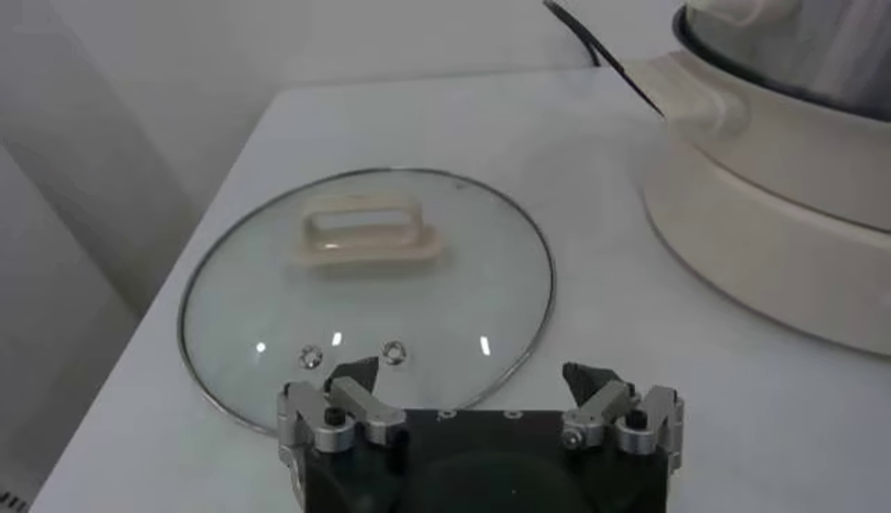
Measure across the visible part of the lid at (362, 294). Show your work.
Real span: about 26.8 cm
Opposite edges: (179, 320), (553, 269)
Span in pixels = sqrt((553 - 179)^2 + (320 - 269)^2) = 377 px
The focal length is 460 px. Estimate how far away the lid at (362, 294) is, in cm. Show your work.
Depth = focal length * real span / span in pixels = 460 * 26.8 / 377 = 32.7 cm
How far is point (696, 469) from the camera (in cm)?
23.4
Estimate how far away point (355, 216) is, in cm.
32.2
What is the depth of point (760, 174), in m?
0.256
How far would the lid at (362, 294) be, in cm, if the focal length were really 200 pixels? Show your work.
Depth = focal length * real span / span in pixels = 200 * 26.8 / 377 = 14.2 cm
